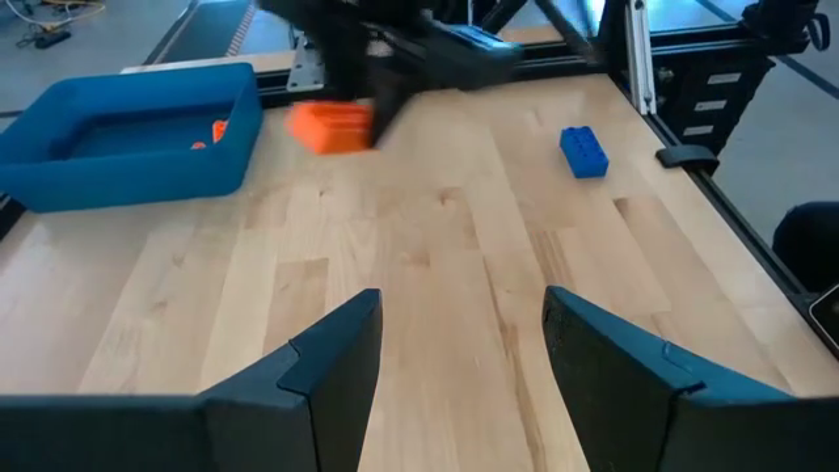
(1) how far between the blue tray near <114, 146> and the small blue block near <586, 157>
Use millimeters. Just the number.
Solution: 571
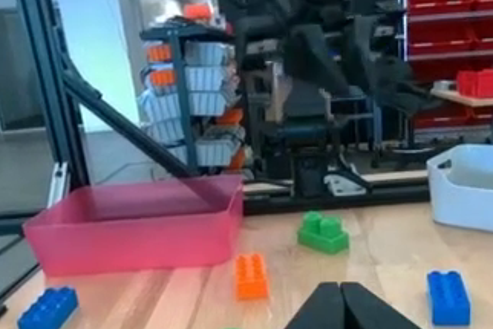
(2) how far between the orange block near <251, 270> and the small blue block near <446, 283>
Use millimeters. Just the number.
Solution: 197
